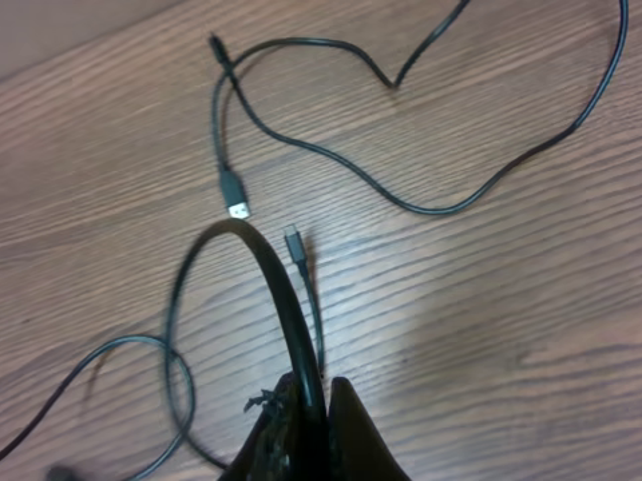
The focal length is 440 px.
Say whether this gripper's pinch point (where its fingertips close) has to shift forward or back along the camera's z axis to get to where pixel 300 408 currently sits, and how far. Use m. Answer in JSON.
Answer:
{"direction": "back", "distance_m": 0.019}

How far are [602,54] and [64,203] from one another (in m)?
0.457

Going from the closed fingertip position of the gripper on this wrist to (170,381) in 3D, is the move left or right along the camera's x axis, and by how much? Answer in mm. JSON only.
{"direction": "left", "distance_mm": 120}

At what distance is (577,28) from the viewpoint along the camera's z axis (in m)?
0.332

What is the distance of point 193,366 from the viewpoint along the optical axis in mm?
344

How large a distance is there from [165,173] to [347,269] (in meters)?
0.175

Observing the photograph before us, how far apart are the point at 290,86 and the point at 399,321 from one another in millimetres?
210

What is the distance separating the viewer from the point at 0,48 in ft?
1.314

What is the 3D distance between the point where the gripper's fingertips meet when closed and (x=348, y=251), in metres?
0.245

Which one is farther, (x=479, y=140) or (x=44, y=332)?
(x=44, y=332)

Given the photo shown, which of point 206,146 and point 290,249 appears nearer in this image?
point 290,249

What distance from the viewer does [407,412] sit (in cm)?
31.6

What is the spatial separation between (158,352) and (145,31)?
282mm

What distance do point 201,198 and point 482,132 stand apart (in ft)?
0.757

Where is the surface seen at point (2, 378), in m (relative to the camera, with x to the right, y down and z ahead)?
(-0.270, 0.117, 0.367)

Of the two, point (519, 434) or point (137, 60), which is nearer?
point (519, 434)

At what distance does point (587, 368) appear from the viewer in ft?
0.990

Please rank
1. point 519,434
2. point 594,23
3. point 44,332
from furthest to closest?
point 44,332 > point 594,23 > point 519,434

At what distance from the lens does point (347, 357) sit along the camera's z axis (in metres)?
0.328

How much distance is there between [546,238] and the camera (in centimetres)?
31.7

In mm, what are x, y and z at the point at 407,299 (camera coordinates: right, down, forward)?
(65, 45, 326)

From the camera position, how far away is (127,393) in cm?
35.0

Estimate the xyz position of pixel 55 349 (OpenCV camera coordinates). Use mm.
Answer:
(-222, 91, 363)

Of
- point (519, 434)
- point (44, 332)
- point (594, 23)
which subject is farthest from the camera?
point (44, 332)

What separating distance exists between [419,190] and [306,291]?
11.7 cm

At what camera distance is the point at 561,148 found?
1.060ft

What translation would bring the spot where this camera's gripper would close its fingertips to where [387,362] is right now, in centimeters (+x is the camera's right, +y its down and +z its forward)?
(4.9, 5.7, 22.8)
